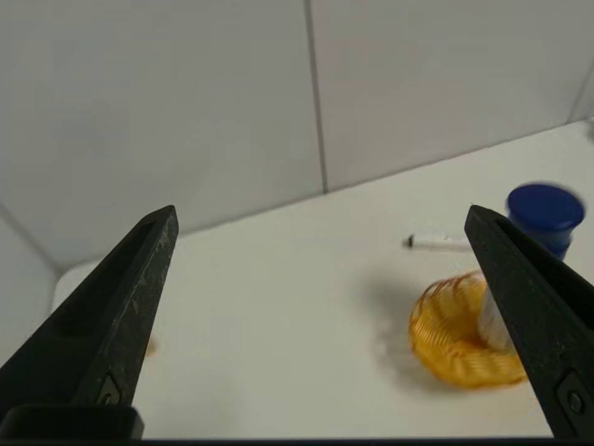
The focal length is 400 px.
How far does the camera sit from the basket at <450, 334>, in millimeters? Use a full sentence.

The estimated depth of the basket at <450, 334> from the camera is 406 mm.

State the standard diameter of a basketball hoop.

A standard basketball hoop is about 46 centimetres (18 inches) across.

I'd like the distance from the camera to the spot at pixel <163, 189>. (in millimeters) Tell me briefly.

The spot at pixel <163, 189> sits 513 mm from the camera.

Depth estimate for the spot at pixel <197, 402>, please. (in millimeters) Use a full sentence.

The scene depth at the spot at pixel <197, 402> is 407 mm.

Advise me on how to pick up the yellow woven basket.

Grip its rim gently and keep it level.

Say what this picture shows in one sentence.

A gripper is held over a white table with a yellow basket, a blue-lidded container and a white pen-like object on its right side.

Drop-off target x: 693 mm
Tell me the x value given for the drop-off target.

The drop-off target's x value is 693 mm.

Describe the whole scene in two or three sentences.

A white tabletop stands against pale grey panels, with two dark gripper fingers reaching in from the sides. On the right are a yellow woven basket, a container with a dark blue lid and a white pen-like object. Most of the middle of the table is empty.

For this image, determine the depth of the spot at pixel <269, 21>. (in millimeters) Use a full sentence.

Relative to the camera, the spot at pixel <269, 21> sits at a depth of 403 mm.

